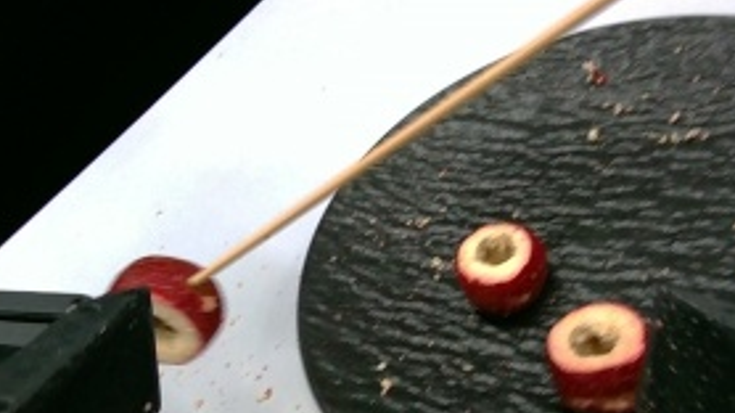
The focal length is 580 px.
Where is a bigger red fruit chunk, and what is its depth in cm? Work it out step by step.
Pixel: (186, 305)
Opposite edges: (144, 257), (203, 348)
Size in the image = √((203 − 144)² + (348 − 257)²) = 108 px
Actual size ≈ 2.7 cm
Depth = focal length × actual size / size in the image = 580 × 2.7 / 108 = 14.5 cm
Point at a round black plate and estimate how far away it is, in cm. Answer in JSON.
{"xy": [704, 173], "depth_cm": 19.1}
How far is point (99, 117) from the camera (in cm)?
69.6
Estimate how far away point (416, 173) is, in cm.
25.3
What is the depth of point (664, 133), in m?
0.208
